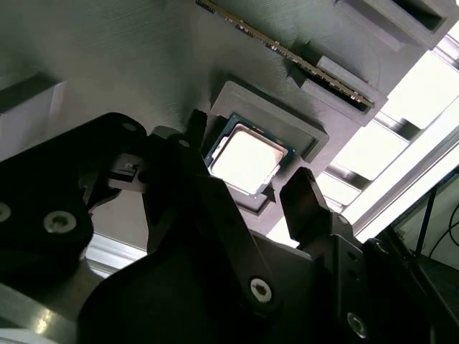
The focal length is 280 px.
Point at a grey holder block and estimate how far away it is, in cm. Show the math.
Location: (305, 136)
Endpoints: (219, 94), (322, 147)
Size in the image = sqrt((322 - 219)^2 + (147 - 94)^2) = 116 px
Real size: about 5.8 cm
Distance = focal length * real size / size in the image = 280 * 5.8 / 116 = 14.0 cm
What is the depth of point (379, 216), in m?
0.19
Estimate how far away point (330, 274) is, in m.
0.08
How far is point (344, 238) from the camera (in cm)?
10.8
